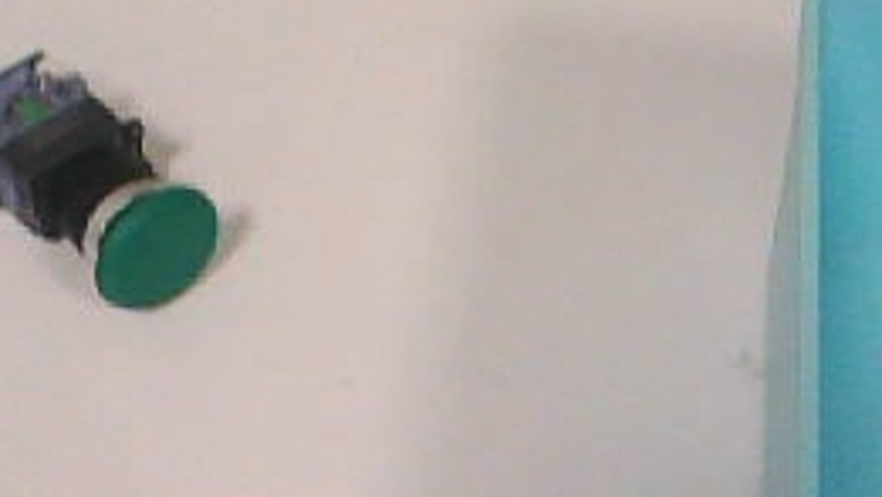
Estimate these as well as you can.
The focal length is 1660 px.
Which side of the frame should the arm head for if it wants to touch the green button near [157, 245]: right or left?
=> left
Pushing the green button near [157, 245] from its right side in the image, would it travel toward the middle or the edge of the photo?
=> the edge
